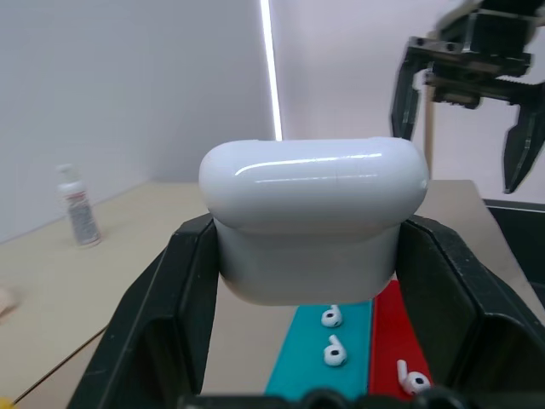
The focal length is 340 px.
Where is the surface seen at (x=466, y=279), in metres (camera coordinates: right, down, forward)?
(0.037, 0.014, 0.064)

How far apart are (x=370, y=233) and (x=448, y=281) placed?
2.2cm

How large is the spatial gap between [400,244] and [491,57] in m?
0.14

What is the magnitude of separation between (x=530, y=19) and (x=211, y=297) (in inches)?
7.99

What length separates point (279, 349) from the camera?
0.27 meters

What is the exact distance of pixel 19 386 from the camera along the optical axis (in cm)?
26.5

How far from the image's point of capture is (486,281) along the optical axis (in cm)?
6.3

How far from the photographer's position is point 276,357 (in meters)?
0.27

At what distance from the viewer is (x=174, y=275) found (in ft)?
0.22

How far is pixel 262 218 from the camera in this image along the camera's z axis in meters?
0.08

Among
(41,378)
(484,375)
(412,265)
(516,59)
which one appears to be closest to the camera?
(484,375)

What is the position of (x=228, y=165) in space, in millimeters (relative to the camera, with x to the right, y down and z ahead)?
(-10, -9, 75)

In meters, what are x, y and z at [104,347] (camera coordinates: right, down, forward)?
(-0.030, 0.025, 0.059)

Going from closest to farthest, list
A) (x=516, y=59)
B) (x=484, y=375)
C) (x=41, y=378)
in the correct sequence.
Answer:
(x=484, y=375)
(x=516, y=59)
(x=41, y=378)

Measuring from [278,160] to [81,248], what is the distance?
542mm

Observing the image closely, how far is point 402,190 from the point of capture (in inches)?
2.89

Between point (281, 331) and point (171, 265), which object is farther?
point (281, 331)

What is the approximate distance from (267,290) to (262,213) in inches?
1.07

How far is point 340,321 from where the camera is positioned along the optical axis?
286mm

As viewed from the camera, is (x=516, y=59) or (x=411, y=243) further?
(x=516, y=59)

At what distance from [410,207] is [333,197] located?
0.02 m

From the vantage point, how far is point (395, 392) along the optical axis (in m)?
0.22
